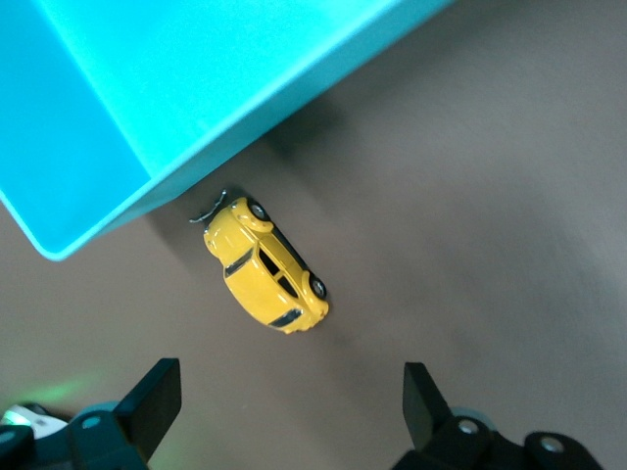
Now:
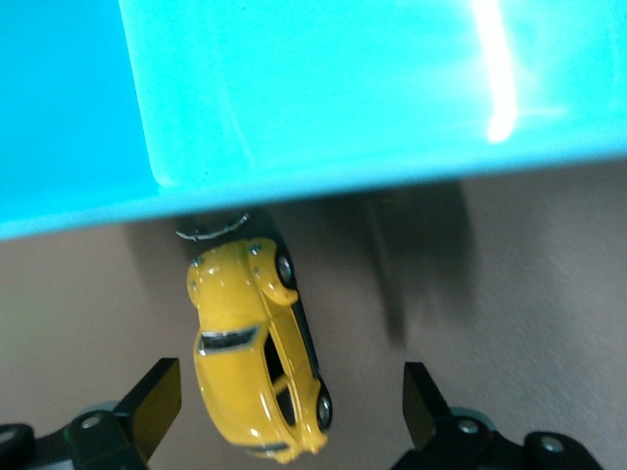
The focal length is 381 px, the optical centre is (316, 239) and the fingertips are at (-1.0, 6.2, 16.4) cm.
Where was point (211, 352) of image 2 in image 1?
[232, 273]
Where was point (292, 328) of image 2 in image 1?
[276, 244]
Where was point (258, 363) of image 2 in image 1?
[259, 266]
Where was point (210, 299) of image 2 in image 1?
[221, 246]
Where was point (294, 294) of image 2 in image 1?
[269, 223]
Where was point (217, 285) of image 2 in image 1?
[222, 238]
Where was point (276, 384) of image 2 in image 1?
[276, 275]
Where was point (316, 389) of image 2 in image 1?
[307, 276]
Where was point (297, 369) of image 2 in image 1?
[287, 265]
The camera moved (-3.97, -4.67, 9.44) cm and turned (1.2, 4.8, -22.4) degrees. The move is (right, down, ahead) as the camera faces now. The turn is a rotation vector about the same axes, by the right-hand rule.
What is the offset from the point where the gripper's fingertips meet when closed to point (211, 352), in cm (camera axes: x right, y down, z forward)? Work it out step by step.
Match in image 1: (232, 273)
Lens distortion: small
With the camera's turn undone = (232, 273) rotated by (-1.2, -4.8, 22.4) degrees = (190, 240)
Parallax in y = 240 - 352 = -112 px
Pixels from centre = 240 - 239 = 1 px
Depth = (focal length × move down - pixels from centre × move ahead) / parallax = (381 × (-4.67) - 1 × 9.44) / (-112) = (-1779.27 - 9.44) / (-112) = -1788.71 / (-112) = 16.0 cm
Right of the camera = (x - centre x) × depth / focal length = (211 - 316) × 16.0 / 381 = -4.4 cm
Down from the camera = (y - centre y) × depth / focal length = (352 - 239) × 16.0 / 381 = 4.7 cm
Offset = (right, down, depth) - fingertips = (-4.4, 4.7, 16.0) - (-1.0, 6.2, 16.4) = (-3.4, -1.5, -0.4) cm
Between the fingers? maybe
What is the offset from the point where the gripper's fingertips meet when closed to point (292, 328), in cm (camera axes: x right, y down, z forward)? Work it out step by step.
Match in image 1: (276, 244)
Lens distortion: small
With the camera's turn undone = (276, 244) rotated by (-1.2, -4.8, 22.4) degrees = (244, 230)
Parallax in y = 230 - 328 = -98 px
Pixels from centre = 230 - 239 = -9 px
Depth = (focal length × move down - pixels from centre × move ahead) / parallax = (381 × (-4.67) - (-9) × 9.44) / (-98) = (-1779.27 - (-84.96)) / (-98) = -1694.31 / (-98) = 17.3 cm
Right of the camera = (x - centre x) × depth / focal length = (292 - 316) × 17.3 / 381 = -1.1 cm
Down from the camera = (y - centre y) × depth / focal length = (328 - 239) × 17.3 / 381 = 4.0 cm
Offset = (right, down, depth) - fingertips = (-1.1, 4.0, 17.3) - (-1.0, 6.2, 16.4) = (-0.1, -2.2, 0.9) cm
Between the fingers? no
